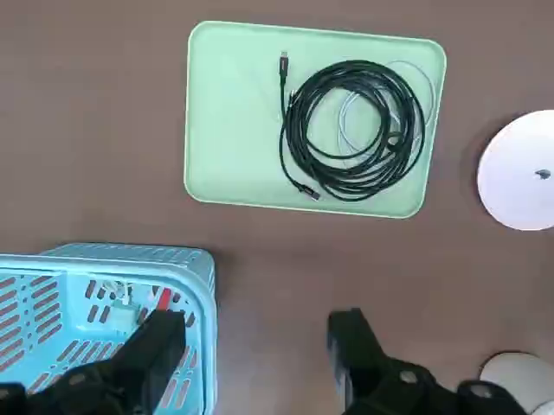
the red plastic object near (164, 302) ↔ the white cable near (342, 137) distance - 40.7 cm
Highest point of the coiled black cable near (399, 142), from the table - 2.5 cm
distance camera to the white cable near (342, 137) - 51.8 cm
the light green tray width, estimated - 26.8 cm
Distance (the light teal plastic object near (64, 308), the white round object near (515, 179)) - 78.0 cm
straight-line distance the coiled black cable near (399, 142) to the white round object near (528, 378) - 42.4 cm
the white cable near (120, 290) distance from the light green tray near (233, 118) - 34.9 cm
